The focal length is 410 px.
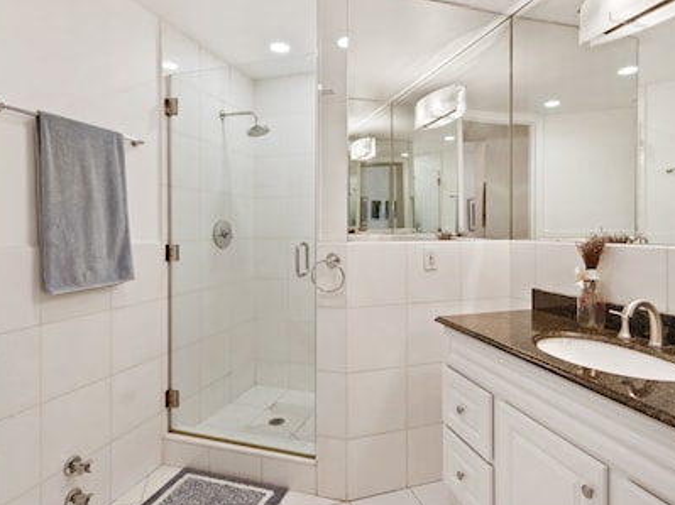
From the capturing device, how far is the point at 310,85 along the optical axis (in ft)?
7.49

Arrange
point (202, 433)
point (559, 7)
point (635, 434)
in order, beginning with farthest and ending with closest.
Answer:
point (202, 433)
point (559, 7)
point (635, 434)

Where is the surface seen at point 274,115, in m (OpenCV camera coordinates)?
(-0.37, -0.85, 2.49)

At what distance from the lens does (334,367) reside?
1.94 m

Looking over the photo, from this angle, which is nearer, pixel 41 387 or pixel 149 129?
pixel 41 387

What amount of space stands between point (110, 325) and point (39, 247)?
494 millimetres

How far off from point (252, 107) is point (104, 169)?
103cm

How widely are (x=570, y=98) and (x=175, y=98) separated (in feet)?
6.77

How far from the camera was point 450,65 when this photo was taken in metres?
2.11

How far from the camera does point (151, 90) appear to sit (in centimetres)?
215

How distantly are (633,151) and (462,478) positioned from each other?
147 centimetres

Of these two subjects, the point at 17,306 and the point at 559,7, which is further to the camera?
the point at 559,7

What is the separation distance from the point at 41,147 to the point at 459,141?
6.11 ft

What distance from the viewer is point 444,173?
211cm

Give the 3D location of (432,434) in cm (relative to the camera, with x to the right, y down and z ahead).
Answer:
(49, 91, 206)

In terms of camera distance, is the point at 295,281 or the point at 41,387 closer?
the point at 41,387

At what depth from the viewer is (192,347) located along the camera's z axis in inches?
97.1

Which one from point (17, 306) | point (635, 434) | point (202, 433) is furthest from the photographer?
point (202, 433)

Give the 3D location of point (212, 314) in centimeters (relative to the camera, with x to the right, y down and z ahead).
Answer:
(-77, 38, 260)

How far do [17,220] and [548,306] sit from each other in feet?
7.37

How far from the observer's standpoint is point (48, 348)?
1.67 metres

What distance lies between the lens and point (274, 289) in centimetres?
259

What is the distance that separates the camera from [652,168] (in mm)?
1426
